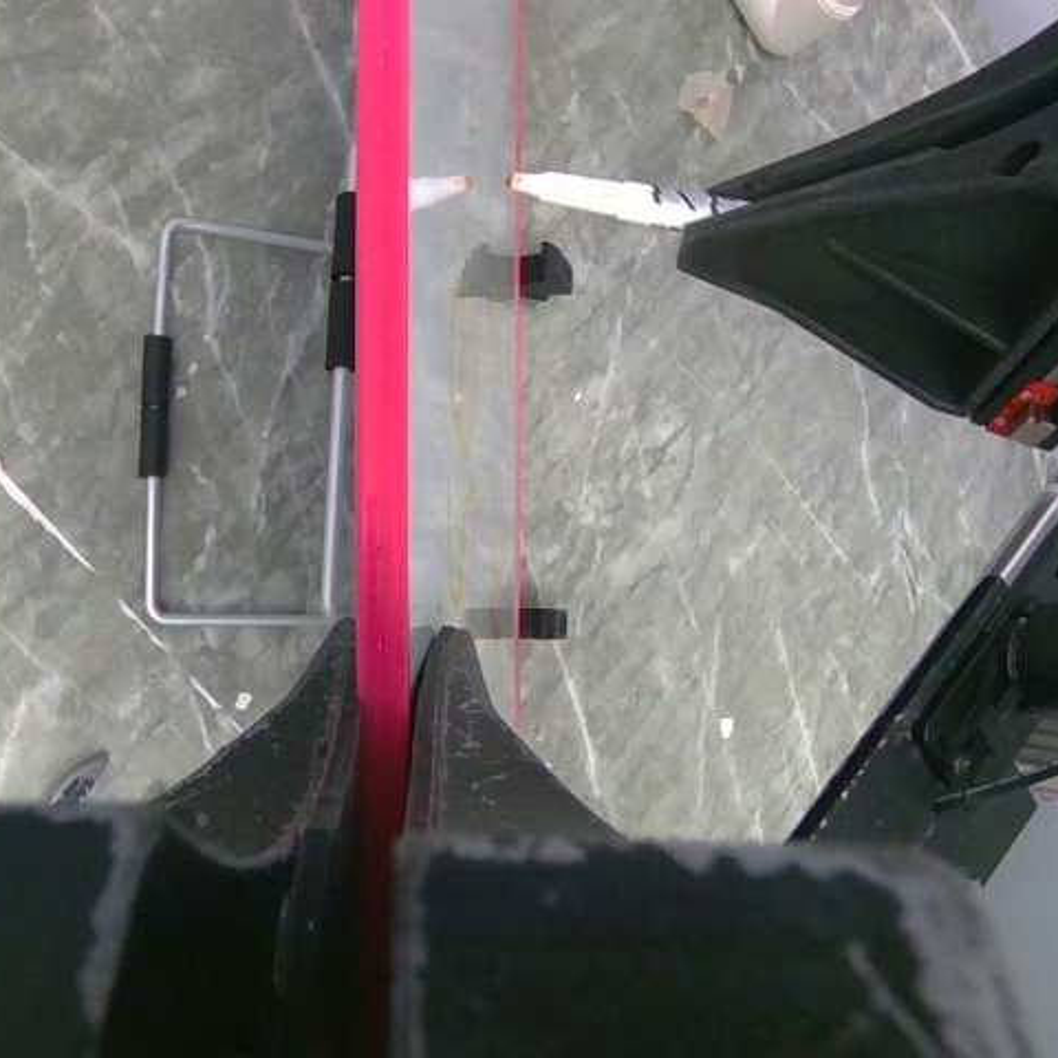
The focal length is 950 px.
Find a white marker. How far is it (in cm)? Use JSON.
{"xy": [644, 203], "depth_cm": 24.1}
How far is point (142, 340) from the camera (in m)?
0.358
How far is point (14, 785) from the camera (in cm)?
33.7
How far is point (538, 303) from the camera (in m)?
0.432
